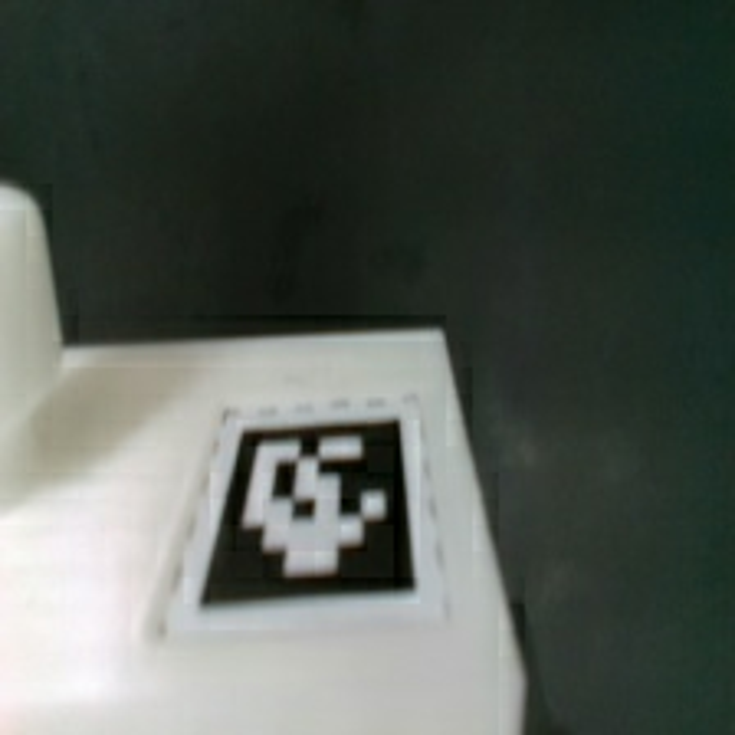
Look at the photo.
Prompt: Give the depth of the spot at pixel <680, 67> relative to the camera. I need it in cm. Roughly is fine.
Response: Roughly 13 cm

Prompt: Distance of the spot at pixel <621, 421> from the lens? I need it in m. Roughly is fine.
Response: Roughly 0.15 m

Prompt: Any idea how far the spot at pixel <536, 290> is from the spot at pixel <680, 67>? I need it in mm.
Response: Roughly 45 mm

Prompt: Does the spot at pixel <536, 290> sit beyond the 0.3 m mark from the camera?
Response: Nope

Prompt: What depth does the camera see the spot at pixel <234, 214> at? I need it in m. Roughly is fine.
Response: Roughly 0.13 m

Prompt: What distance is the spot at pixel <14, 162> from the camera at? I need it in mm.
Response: Roughly 128 mm

